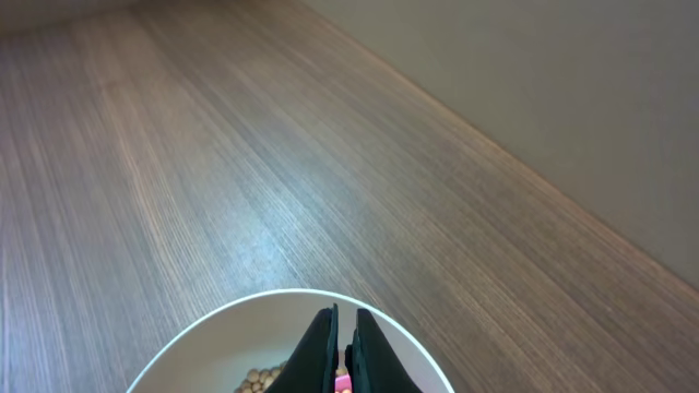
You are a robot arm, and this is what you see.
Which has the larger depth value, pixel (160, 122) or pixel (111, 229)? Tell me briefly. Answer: Pixel (160, 122) is further.
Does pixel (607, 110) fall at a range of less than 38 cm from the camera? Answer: Yes.
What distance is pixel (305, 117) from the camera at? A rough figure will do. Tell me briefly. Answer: Maybe 45 cm.
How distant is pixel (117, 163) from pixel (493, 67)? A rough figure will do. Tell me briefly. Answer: Roughly 43 cm in a straight line.
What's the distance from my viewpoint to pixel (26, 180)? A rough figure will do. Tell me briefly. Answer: It's about 39 cm away.
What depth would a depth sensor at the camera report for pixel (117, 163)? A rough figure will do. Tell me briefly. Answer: Looks like 40 cm.
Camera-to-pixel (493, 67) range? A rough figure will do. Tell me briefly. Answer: Roughly 37 cm.
